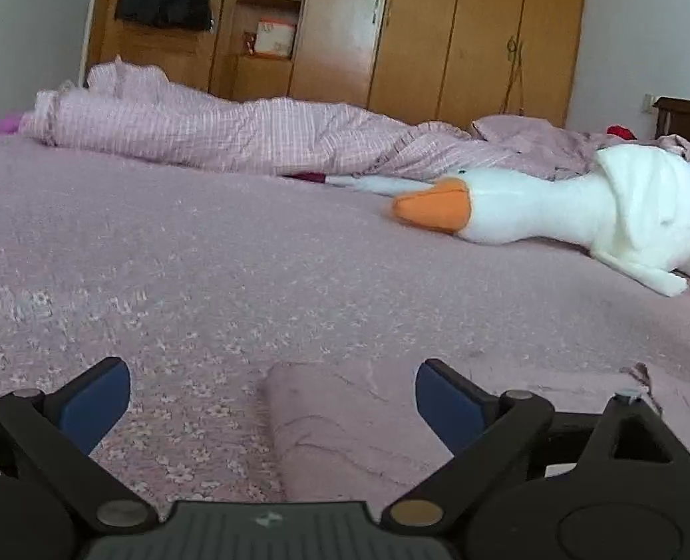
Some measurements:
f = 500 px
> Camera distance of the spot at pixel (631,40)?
204 cm
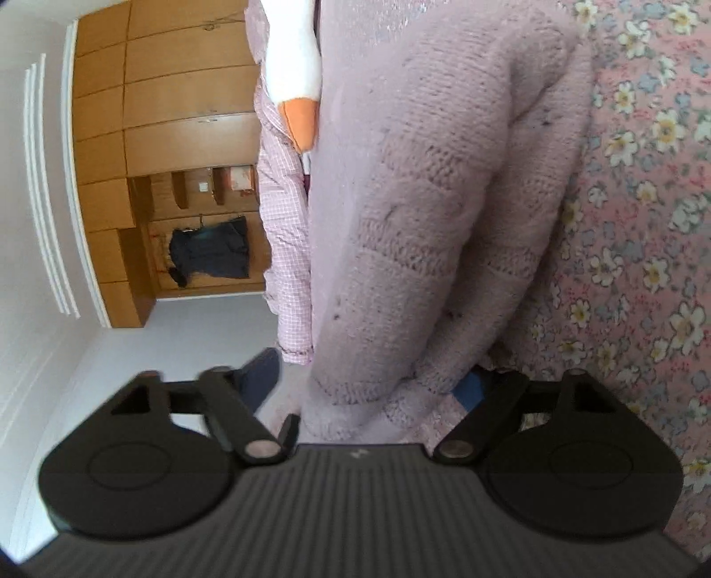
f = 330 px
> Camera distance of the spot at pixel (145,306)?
313 cm
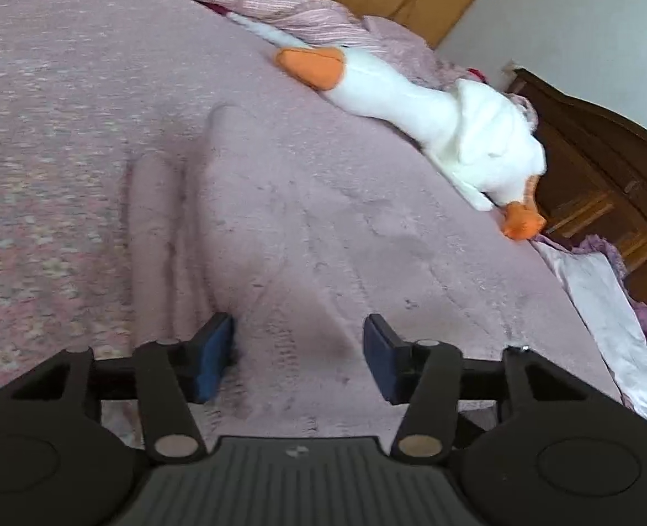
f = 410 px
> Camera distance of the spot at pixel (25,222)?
16 cm
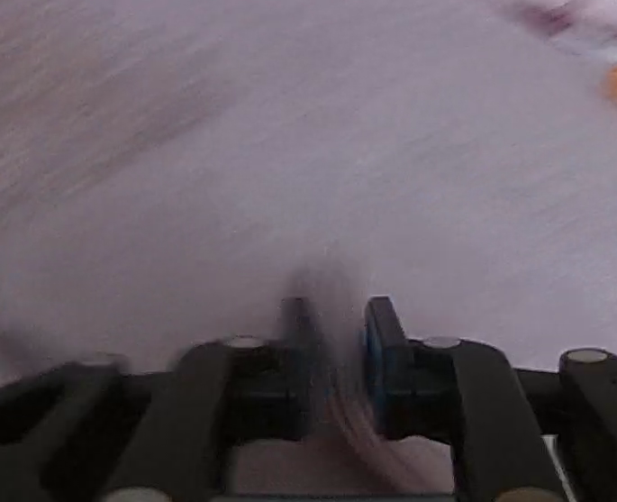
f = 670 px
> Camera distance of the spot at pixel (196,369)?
9 cm
